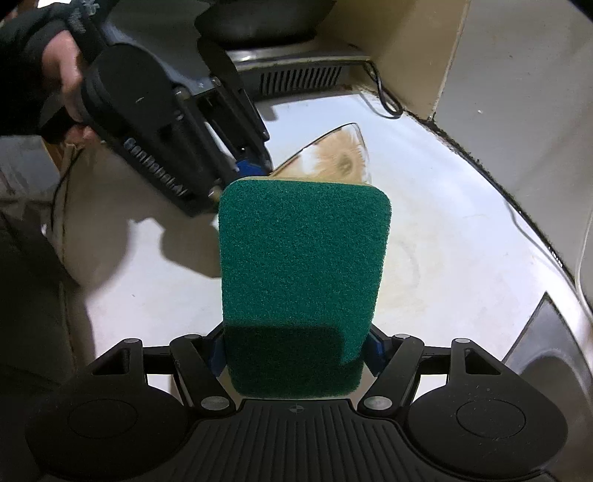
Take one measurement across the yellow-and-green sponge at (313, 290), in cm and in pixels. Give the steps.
Physical size ≈ 5.9 cm
Edges: (222, 285), (377, 294)
Size in the image = √((377 - 222)² + (294 - 285)²) = 155 px
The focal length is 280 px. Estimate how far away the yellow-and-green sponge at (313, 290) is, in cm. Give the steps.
Depth = focal length × physical size / size in the image = 280 × 5.9 / 155 = 10.7 cm
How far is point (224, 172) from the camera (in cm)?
12.4
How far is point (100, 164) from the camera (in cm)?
27.2
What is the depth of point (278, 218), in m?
0.093
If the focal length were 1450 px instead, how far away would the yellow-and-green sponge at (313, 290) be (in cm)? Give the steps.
Depth = focal length × physical size / size in the image = 1450 × 5.9 / 155 = 55.2 cm
